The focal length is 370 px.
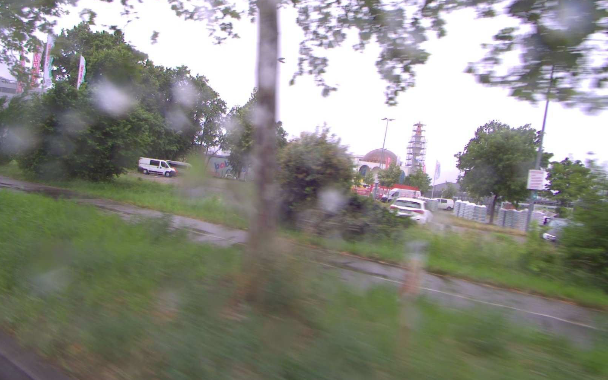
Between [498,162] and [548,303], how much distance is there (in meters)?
23.1

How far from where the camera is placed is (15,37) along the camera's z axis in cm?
437

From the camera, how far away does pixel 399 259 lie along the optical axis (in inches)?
363

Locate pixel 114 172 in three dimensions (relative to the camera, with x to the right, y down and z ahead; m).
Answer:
(-10.45, -0.93, 19.93)

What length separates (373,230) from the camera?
438 inches

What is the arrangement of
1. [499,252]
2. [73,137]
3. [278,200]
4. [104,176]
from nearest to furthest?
[278,200] → [499,252] → [73,137] → [104,176]

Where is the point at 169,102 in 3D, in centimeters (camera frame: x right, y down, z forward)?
(-2877, -1798, 7834)

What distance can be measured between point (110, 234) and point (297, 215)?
279 inches

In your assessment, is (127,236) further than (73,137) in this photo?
No

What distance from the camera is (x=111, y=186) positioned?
16.6m

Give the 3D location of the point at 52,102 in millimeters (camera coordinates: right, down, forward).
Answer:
(-11225, -3749, 16059)

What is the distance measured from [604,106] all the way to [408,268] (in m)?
5.70

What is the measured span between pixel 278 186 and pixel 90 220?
4144 millimetres

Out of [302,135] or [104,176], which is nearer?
[302,135]

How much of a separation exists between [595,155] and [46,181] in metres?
21.2

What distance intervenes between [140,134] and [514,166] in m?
25.5

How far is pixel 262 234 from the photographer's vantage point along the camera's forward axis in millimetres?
3809

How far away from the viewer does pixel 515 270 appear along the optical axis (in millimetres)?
9171

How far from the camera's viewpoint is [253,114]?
73.8 feet

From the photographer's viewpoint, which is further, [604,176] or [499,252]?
[499,252]

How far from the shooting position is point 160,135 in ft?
172

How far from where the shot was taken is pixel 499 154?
91.0 feet

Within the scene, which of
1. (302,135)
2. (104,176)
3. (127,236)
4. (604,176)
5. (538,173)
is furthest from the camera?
(538,173)
